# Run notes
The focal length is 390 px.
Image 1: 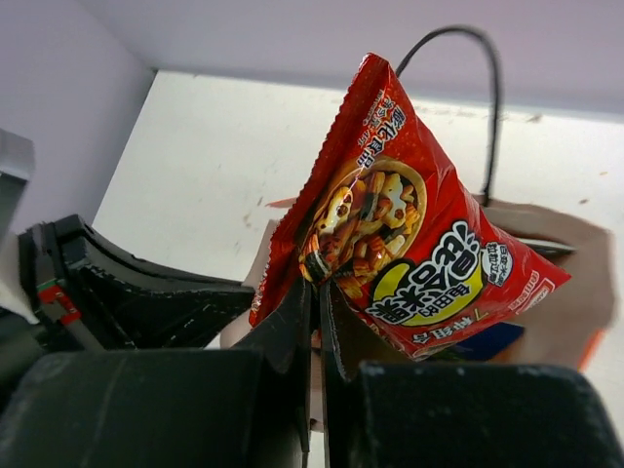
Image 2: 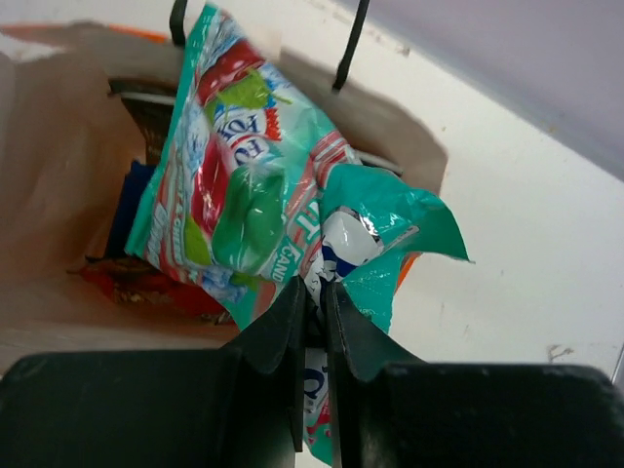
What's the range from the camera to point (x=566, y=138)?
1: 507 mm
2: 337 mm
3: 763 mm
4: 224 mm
1: 507 mm
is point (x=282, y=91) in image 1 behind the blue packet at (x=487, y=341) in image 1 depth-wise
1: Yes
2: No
1: Yes
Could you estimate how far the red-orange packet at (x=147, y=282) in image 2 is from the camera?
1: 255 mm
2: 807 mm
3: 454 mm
1: 255 mm
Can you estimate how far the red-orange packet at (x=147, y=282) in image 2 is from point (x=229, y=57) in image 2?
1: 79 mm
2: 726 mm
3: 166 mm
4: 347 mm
3: 166 mm
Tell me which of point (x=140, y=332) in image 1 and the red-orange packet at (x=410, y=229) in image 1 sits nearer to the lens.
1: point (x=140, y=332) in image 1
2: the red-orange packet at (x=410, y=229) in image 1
2: the red-orange packet at (x=410, y=229) in image 1
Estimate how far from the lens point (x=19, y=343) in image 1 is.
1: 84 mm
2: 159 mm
2: 159 mm
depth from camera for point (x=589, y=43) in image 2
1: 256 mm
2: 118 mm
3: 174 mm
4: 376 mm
4: 376 mm
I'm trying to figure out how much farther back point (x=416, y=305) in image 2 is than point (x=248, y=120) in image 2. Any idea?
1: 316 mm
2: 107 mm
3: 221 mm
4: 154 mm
1: 316 mm
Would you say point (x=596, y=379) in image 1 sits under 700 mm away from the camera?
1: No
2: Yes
2: Yes
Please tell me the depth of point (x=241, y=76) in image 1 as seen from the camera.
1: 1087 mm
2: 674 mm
2: 674 mm
